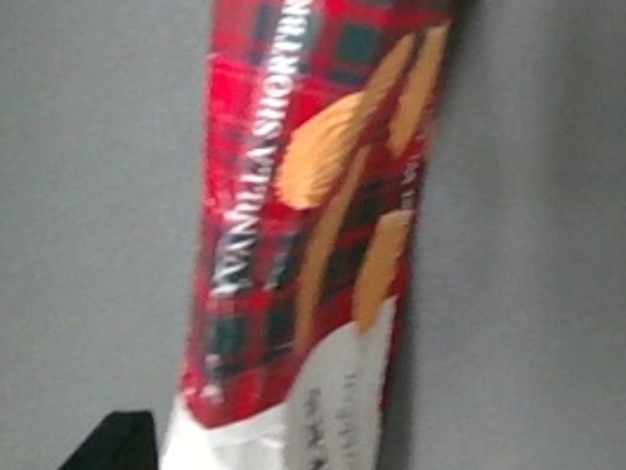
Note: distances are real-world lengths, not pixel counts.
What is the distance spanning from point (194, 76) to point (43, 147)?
5.4 centimetres

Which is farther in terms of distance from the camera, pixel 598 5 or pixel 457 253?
pixel 457 253

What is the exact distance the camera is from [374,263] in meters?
0.266

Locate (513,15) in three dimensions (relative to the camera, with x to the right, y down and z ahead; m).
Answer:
(0.061, -0.067, 0.272)

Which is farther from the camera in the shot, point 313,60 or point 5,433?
point 5,433

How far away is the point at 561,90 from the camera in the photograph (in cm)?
27.5

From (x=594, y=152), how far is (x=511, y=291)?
0.052 metres

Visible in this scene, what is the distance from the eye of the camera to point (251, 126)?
7.13 inches

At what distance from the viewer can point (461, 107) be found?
28.2cm

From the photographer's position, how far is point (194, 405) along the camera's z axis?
0.193 m

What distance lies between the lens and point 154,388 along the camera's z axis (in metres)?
0.322

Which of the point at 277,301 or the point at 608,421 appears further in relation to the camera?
the point at 608,421

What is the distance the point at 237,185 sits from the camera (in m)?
0.183

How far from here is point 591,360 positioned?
0.961 feet

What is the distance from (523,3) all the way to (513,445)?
0.472ft

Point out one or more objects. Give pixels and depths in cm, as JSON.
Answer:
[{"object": "red cookie box", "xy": [313, 206], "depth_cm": 19.4}]

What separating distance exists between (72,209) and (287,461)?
13.8cm

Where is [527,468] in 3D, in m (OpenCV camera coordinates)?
(0.071, 0.077, 0.305)
